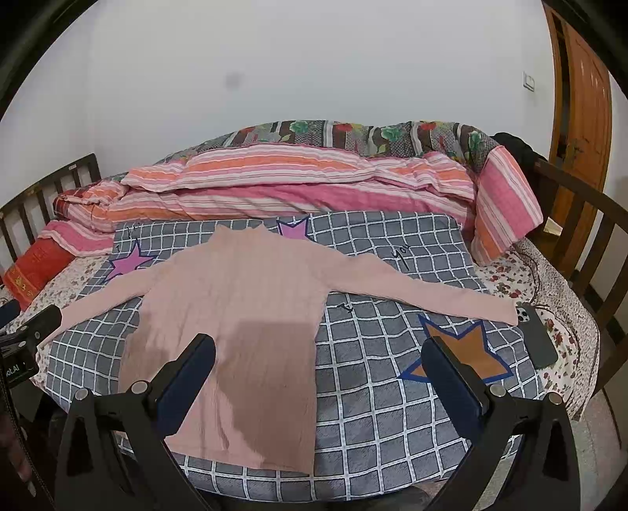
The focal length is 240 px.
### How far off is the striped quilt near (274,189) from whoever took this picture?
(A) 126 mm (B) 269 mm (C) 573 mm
C

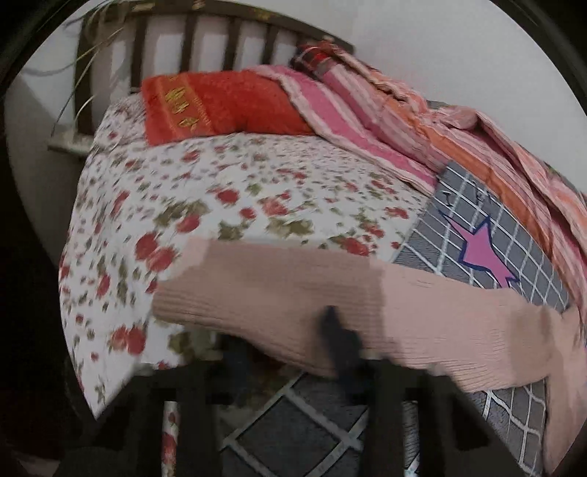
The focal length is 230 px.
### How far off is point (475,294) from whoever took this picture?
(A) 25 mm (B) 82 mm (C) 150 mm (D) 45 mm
C

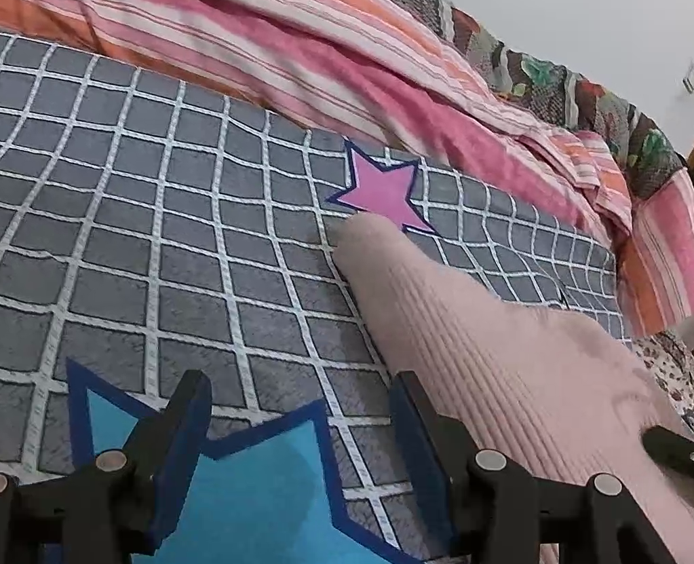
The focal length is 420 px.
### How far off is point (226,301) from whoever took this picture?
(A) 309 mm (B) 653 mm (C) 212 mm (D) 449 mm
C

